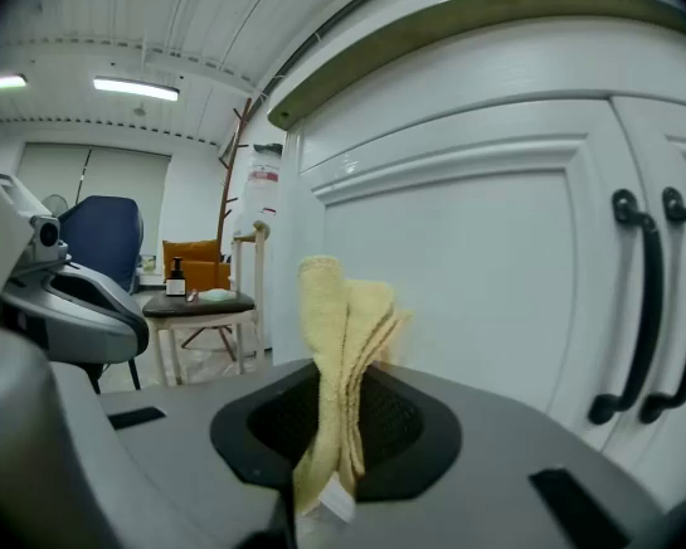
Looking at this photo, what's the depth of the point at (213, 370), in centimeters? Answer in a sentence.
Seen from the camera, the point at (213, 370) lies at a depth of 81.1 cm.

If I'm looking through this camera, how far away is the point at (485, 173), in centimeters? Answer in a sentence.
From the lens, the point at (485, 173) is about 8.9 cm away.

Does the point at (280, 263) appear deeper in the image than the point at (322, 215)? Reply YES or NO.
YES.

